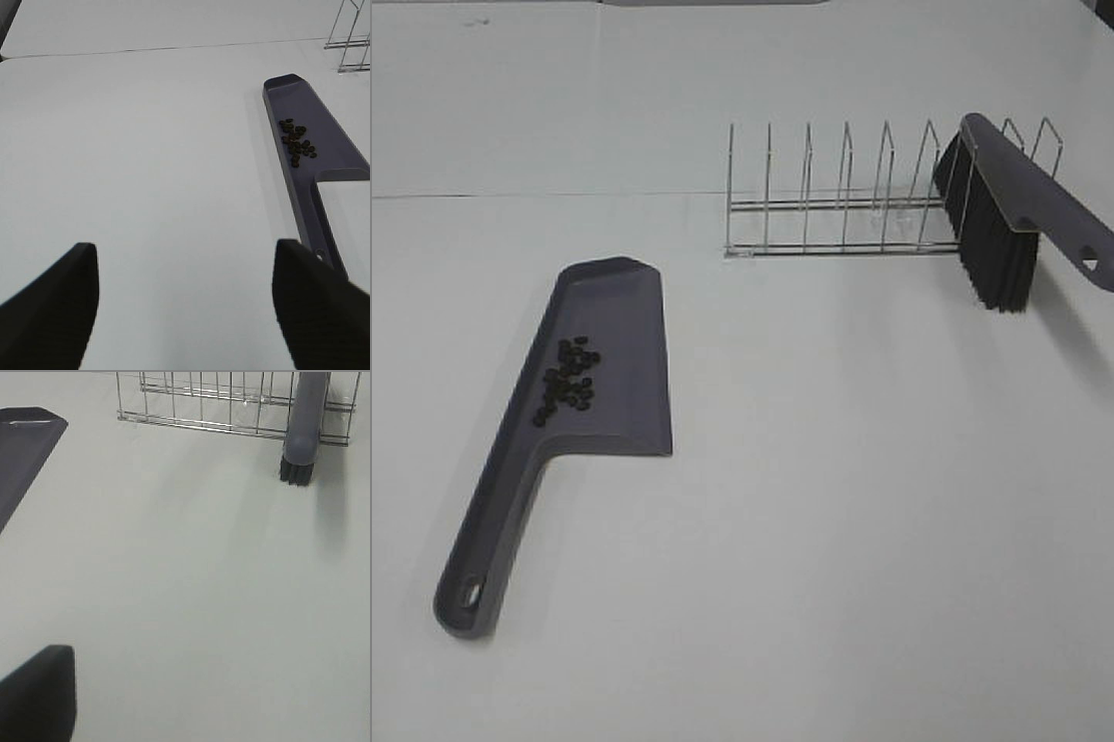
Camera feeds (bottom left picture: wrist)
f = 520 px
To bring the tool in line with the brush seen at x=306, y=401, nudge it right.
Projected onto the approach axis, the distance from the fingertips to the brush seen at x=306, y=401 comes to 41 centimeters.
